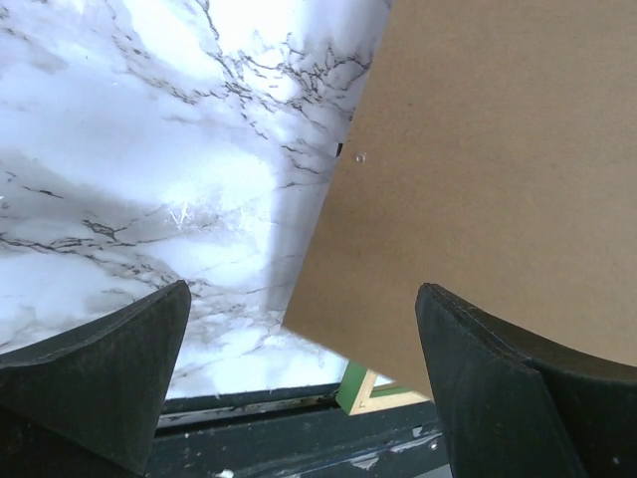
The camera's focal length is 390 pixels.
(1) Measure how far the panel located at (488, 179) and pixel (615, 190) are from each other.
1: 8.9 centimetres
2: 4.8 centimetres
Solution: 2
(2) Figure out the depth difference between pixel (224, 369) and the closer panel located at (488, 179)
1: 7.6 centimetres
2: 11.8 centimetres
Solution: 1
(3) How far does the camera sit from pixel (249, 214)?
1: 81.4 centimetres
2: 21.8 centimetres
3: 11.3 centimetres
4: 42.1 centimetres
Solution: 2
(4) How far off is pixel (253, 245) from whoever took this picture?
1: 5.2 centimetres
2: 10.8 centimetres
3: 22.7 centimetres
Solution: 3
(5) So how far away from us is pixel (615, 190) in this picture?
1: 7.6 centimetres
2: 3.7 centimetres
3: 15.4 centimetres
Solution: 3
